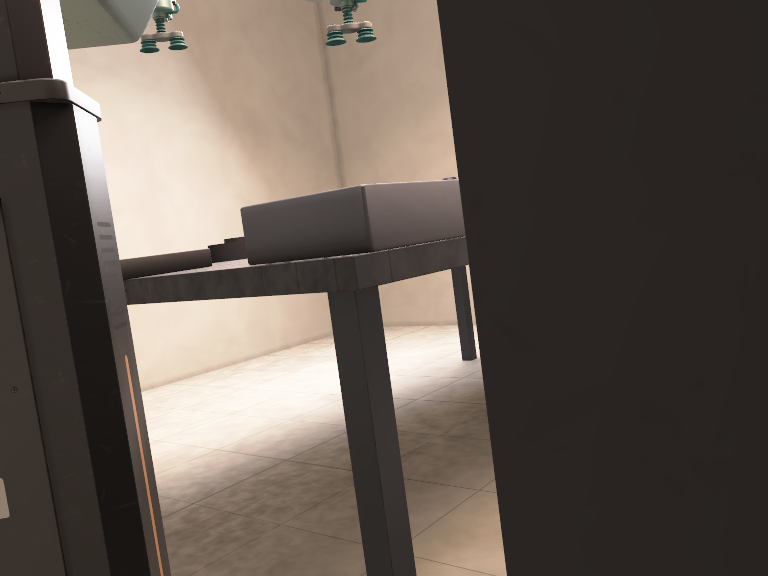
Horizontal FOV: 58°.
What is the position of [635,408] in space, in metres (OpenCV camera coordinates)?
(0.102, 0.049, 0.284)

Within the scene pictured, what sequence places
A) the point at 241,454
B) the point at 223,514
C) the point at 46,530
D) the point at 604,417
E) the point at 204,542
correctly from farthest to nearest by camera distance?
the point at 241,454 → the point at 223,514 → the point at 204,542 → the point at 46,530 → the point at 604,417

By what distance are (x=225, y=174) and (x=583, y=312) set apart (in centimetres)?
465.8

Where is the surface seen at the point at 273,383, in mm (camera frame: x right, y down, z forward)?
(-616, 533, 3904)

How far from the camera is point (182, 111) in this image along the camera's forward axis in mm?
4493

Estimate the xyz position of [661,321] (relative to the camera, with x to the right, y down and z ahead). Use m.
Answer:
(0.108, 0.013, 0.273)

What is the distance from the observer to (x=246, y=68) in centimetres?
492.7

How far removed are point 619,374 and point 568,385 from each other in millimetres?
23

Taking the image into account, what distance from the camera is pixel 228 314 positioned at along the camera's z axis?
4698mm

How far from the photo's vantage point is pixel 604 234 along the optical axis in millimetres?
282

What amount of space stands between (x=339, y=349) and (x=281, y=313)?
3.995m

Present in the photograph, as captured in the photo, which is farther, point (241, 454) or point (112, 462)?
point (241, 454)

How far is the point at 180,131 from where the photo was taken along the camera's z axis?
14.677ft

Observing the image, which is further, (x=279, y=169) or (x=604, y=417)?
(x=279, y=169)

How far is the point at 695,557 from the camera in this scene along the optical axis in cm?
27.8

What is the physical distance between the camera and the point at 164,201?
171.51 inches

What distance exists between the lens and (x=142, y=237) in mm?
4225

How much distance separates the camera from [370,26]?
108.8cm

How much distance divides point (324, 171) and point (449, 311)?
1481 millimetres

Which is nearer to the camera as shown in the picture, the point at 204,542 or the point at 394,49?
the point at 204,542

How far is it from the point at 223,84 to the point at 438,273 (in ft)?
6.604

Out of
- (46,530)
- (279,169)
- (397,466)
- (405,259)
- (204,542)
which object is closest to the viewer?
(46,530)

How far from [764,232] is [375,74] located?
5.279 meters
